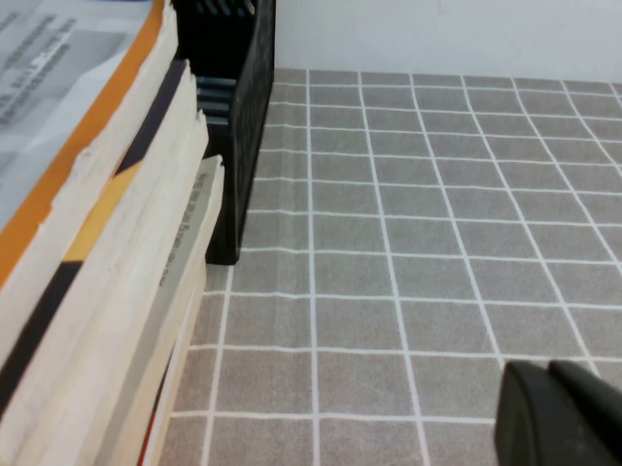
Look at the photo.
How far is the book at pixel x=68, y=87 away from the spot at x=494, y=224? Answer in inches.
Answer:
~11.5 in
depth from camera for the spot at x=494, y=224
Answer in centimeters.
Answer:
I'd estimate 40.0 cm.
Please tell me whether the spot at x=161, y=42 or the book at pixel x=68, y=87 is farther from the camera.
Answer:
That's the spot at x=161, y=42.
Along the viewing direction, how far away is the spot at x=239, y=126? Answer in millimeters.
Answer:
323 mm, roughly.
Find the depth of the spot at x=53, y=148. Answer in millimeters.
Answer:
168 mm.
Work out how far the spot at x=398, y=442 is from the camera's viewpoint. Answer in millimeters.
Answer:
The camera is 271 mm from the spot at x=398, y=442.
